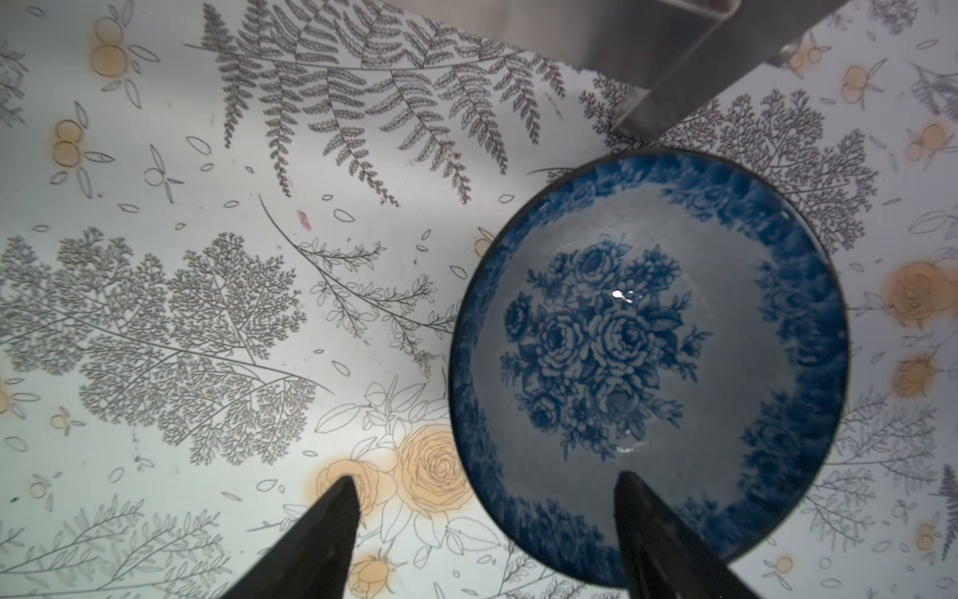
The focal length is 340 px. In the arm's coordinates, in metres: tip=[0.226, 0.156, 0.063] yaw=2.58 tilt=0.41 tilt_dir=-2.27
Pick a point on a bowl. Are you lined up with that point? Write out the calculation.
Bowl: at (650, 340)
Going straight down, the gripper lands at: (485, 493)
Error right in the picture ≈ 0.068 m
Error up in the picture ≈ 0.035 m
Picture right, in the arm's axes = (cos(yaw), sin(yaw)) = (cos(2.58), sin(2.58)) = (-0.846, 0.533)
Picture up, in the arm's axes = (-sin(yaw), cos(yaw)) = (-0.533, -0.846)
Move = error right × picture right + error up × picture up = 0.068 × (-0.846, 0.533) + 0.035 × (-0.533, -0.846) = (-0.076, 0.007) m
Target = tip + move = (0.226, 0.156) + (-0.076, 0.007) = (0.150, 0.163) m
Distance to move = √((-0.076)² + 0.007²) = 0.076 m
Lined up (within 0.02 m)? 0.076 ≥ 0.02, so no
